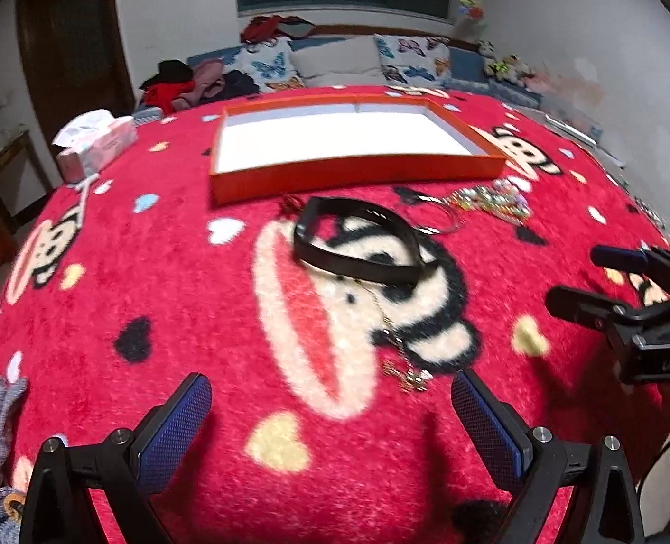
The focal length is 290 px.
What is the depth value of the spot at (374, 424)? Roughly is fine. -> approximately 5 in
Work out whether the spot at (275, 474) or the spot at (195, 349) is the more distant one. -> the spot at (195, 349)
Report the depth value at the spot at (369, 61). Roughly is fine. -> approximately 60 in
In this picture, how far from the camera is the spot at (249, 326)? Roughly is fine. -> approximately 6 in
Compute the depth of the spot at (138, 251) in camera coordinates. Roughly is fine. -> approximately 8 in
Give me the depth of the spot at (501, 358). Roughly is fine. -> approximately 6 in
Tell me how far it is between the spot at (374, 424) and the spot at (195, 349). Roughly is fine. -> approximately 4 in
